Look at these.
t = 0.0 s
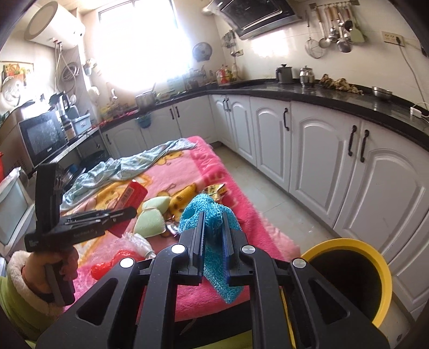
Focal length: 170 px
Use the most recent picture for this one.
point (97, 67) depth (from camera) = 145.3 cm
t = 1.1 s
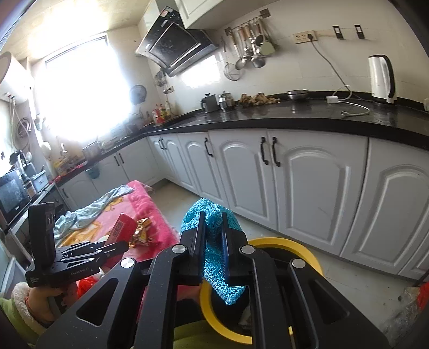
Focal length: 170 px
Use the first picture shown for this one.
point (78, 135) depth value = 104.8 cm
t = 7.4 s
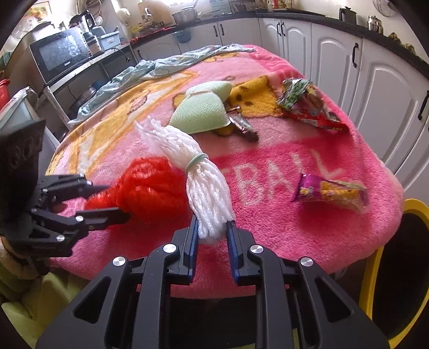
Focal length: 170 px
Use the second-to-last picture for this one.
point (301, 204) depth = 65.3 cm
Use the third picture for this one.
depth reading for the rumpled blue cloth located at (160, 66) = 45.0 cm
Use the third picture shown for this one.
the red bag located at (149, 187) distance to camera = 13.3 cm
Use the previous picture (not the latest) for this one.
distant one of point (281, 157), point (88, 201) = point (88, 201)
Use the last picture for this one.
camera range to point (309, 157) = 17.0 cm
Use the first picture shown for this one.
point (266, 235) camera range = 30.0 cm
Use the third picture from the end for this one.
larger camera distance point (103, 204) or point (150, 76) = point (150, 76)
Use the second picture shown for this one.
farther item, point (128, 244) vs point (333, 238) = point (333, 238)
